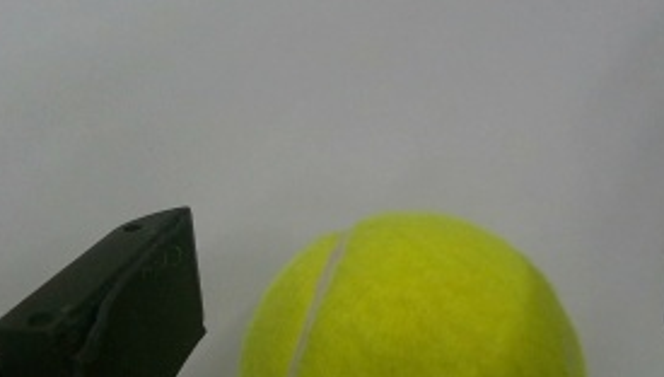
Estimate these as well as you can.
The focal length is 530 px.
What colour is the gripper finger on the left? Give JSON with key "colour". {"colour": "black"}
Does the spot at column 501, row 167 fall at a range of less than 40 centimeters from the camera? Yes.
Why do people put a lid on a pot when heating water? It traps heat and steam, so the water boils faster.
Estimate the camera's range to the fuzzy yellow-green tennis ball near column 414, row 363. Roughly is fine. I'd say 7 centimeters.
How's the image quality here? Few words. Soft, a bit grainy, dull lighting
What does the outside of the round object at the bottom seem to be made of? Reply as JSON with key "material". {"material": "felt"}
What's the distance from my viewpoint to the spot at column 522, row 66? Roughly is fine. 20 centimeters or so.
